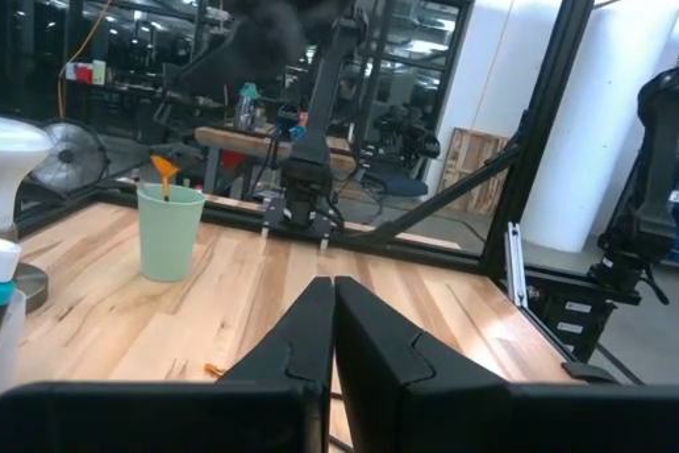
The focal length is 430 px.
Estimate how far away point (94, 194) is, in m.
0.75
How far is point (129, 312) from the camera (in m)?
0.45
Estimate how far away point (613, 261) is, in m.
0.78
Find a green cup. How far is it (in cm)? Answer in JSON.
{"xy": [170, 220], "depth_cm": 49.4}
